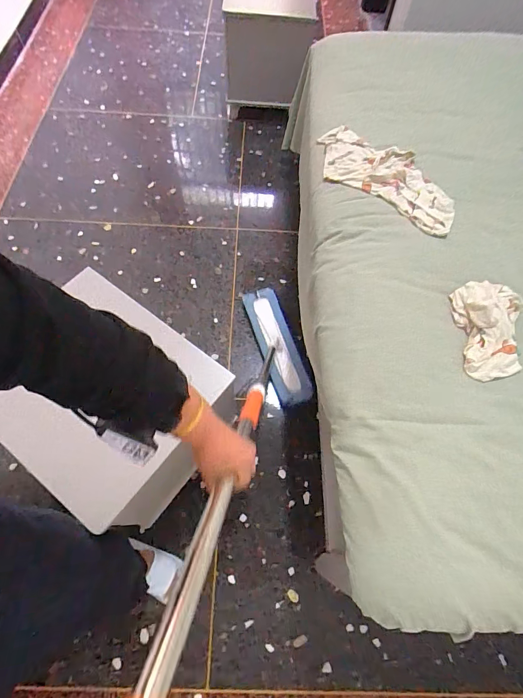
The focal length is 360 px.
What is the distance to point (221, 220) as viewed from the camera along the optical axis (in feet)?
4.780

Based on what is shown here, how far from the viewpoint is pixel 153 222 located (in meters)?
1.459

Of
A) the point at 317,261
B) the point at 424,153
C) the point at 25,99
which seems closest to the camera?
the point at 317,261

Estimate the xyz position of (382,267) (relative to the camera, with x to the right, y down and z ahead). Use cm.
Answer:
(26.7, -17.8, 78.5)

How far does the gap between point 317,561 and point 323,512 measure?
0.127m

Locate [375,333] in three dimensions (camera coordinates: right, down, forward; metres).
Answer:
(0.231, -0.031, 0.722)

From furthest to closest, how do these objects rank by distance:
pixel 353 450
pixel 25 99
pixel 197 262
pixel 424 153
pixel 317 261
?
pixel 25 99
pixel 197 262
pixel 424 153
pixel 317 261
pixel 353 450

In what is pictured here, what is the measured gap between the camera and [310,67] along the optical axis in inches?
53.17

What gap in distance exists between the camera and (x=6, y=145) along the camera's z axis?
154.3cm

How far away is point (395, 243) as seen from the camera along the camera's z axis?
2.652 ft

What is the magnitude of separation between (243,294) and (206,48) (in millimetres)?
1463

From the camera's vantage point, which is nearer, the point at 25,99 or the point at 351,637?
the point at 351,637

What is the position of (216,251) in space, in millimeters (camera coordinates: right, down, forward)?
(-178, -388, 1431)

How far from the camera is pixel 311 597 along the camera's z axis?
963 millimetres

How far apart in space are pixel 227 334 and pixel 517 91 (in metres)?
1.061

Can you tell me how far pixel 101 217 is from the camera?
1441 mm

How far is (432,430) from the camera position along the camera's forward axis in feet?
2.118

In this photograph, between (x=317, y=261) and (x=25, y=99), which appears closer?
(x=317, y=261)

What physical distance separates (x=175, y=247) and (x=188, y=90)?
1.322m

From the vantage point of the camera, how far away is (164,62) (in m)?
1.798

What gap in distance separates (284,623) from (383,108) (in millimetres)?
1435

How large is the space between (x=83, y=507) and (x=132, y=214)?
1.182 m

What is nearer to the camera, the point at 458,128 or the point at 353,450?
the point at 353,450
